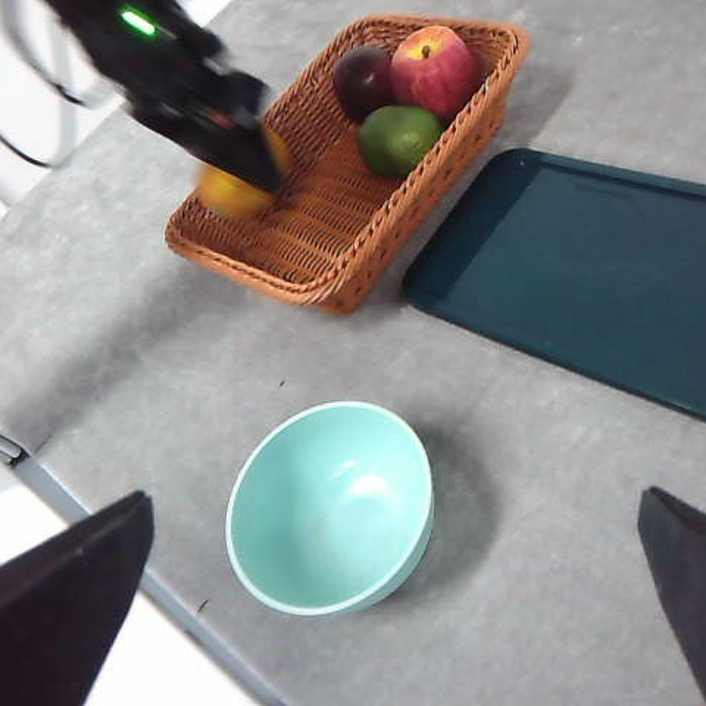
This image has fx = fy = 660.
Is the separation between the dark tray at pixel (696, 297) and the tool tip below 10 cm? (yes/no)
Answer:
no
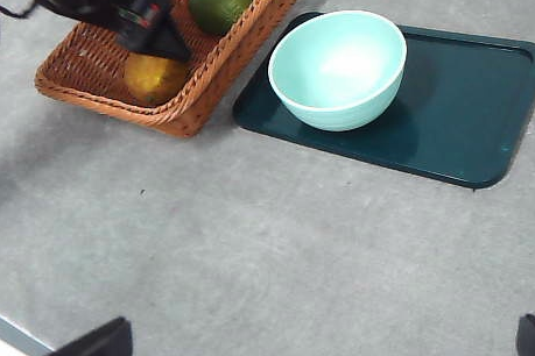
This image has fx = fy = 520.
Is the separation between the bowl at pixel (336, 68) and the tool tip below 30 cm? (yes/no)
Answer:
no
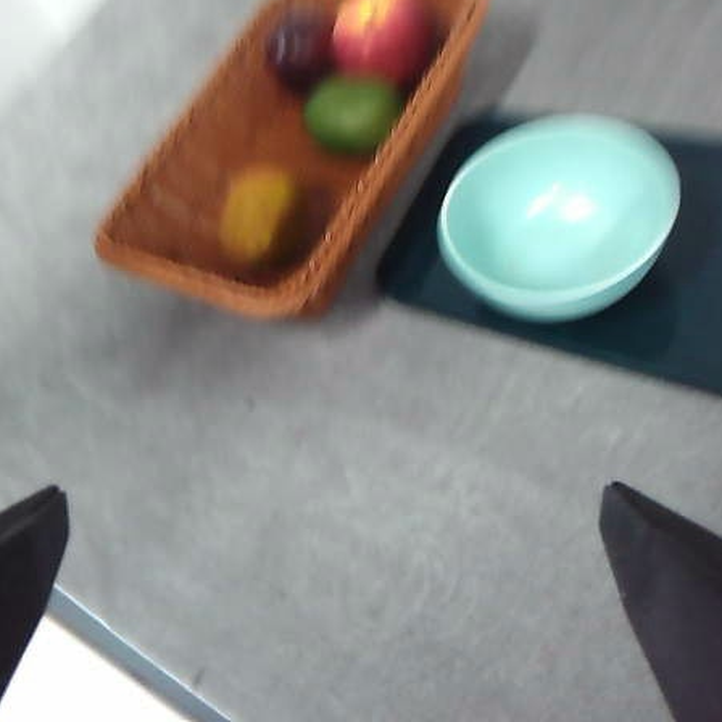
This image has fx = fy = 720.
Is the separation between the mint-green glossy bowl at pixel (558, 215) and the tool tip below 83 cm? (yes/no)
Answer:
yes
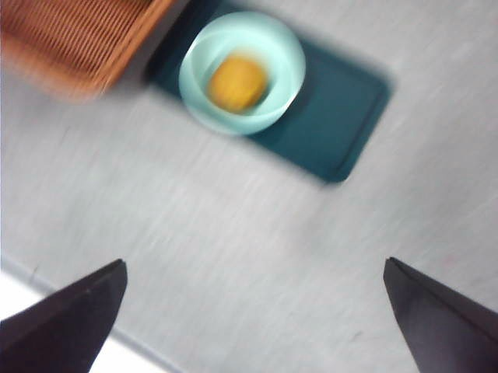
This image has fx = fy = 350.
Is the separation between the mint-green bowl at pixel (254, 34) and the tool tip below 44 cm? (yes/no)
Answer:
yes
